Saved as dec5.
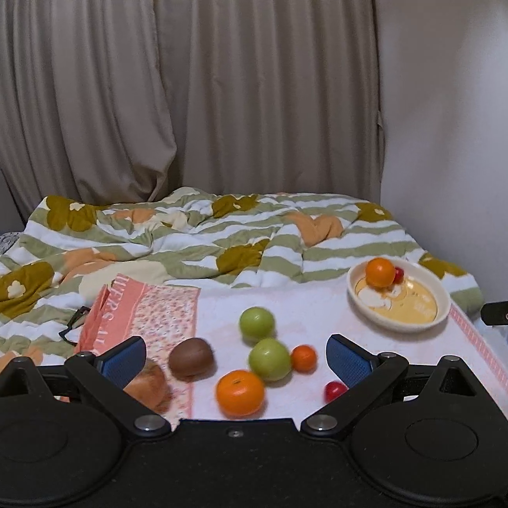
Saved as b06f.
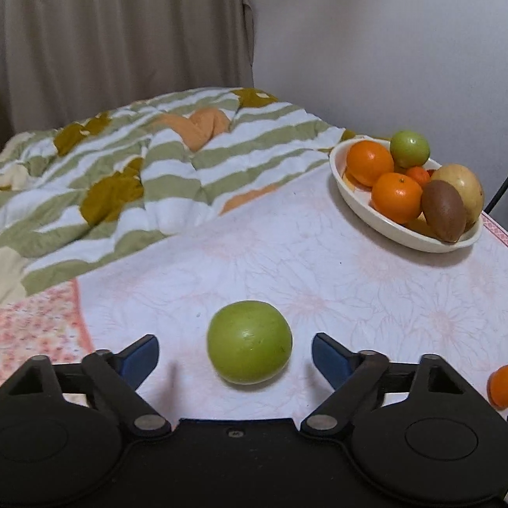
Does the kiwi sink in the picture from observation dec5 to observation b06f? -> No
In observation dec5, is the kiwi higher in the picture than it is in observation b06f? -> No
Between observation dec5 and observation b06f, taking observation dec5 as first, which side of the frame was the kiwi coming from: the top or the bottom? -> The bottom
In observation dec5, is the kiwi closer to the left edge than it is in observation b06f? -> Yes
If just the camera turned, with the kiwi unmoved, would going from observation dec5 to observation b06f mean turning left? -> Yes
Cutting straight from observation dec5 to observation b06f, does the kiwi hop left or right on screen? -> Right
